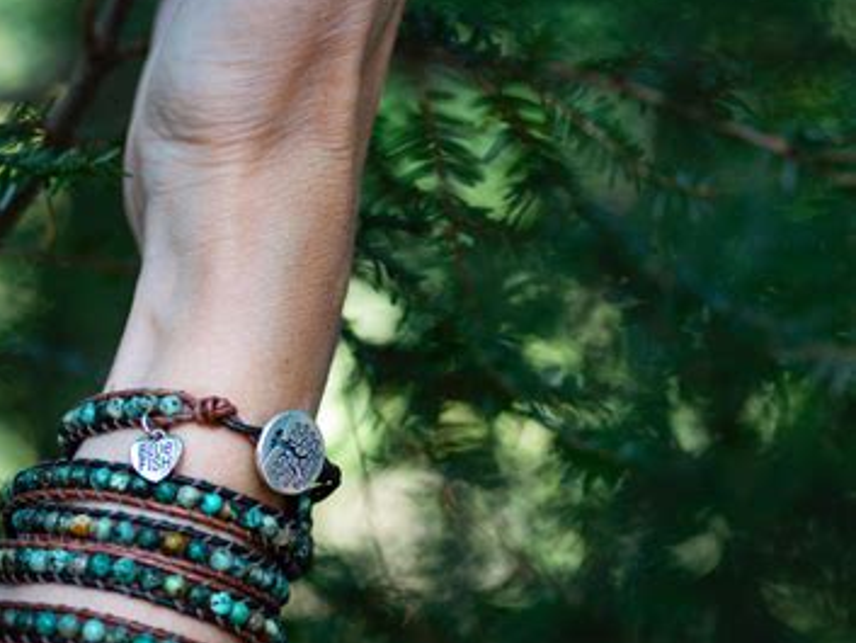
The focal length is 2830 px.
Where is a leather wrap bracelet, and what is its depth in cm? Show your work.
Pixel: (173, 408)
Edges: (69, 411), (340, 471)
Size in pixels = √((340 - 69)² + (471 - 411)²) = 278 px
True size ≈ 5.7 cm
Distance from the camera = focal length · true size / size in pixels = 2830 · 5.7 / 278 = 58.0 cm
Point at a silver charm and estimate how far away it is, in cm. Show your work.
Pixel: (289, 452)
Edges: (287, 493), (292, 411)
Size in pixels = √((292 - 287)² + (493 - 411)²) = 82 px
True size ≈ 1.7 cm
Distance from the camera = focal length · true size / size in pixels = 2830 · 1.7 / 82 = 58.7 cm
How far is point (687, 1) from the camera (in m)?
0.791
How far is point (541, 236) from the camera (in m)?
0.709
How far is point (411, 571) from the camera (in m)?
0.781
